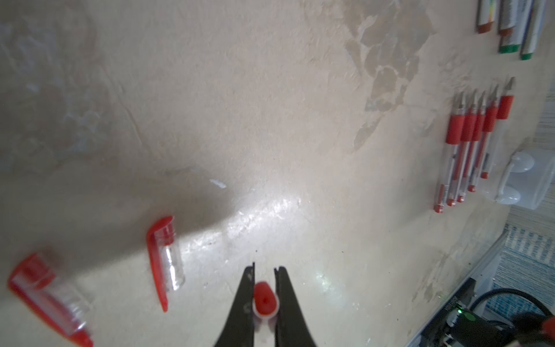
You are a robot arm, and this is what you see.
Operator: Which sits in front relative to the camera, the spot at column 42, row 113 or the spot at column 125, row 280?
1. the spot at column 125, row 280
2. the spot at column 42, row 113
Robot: 2. the spot at column 42, row 113
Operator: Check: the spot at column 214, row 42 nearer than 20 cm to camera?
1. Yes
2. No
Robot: 1. Yes
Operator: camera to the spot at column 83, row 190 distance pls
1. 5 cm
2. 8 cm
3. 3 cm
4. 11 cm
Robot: 2. 8 cm
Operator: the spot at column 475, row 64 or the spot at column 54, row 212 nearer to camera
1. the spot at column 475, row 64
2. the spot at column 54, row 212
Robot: 2. the spot at column 54, row 212
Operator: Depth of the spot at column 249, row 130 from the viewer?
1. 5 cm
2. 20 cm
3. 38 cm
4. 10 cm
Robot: 4. 10 cm
